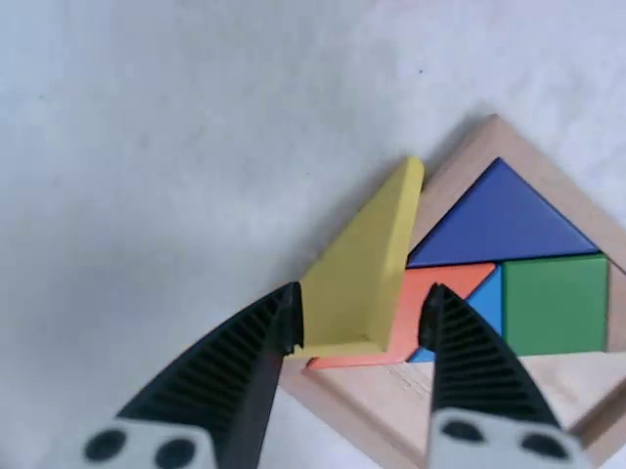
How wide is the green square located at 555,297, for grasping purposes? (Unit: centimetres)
3.8
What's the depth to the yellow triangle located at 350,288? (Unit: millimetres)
138
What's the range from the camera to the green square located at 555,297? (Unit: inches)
6.4
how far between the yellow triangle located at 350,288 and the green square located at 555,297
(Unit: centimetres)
8.1
